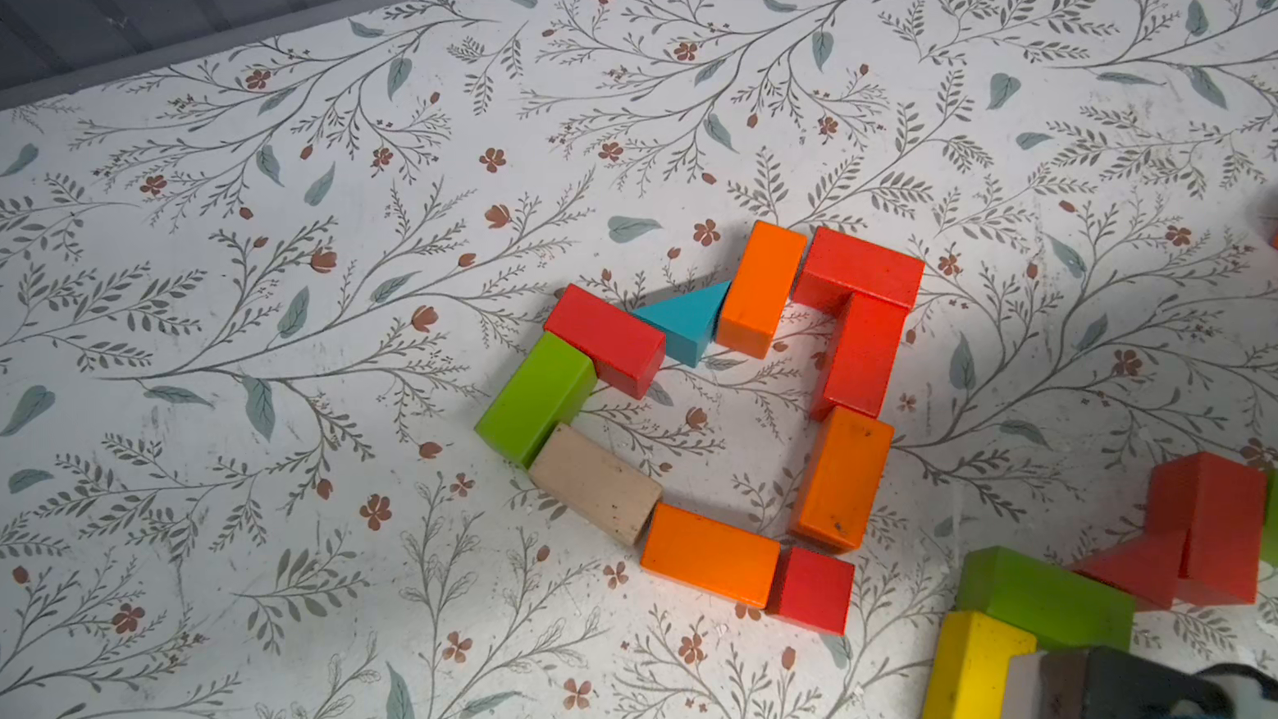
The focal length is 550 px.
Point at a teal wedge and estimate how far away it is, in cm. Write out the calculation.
Position in the image: (683, 327)
Opposite edges: (680, 296), (700, 358)
Size in the image = √((700 - 680)² + (358 - 296)²) = 65 px
Real size ≈ 3.2 cm
Distance from the camera = focal length · real size / size in the image = 550 · 3.2 / 65 = 27.1 cm
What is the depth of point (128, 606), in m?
0.28
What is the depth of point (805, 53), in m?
0.37
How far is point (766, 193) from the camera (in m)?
0.34
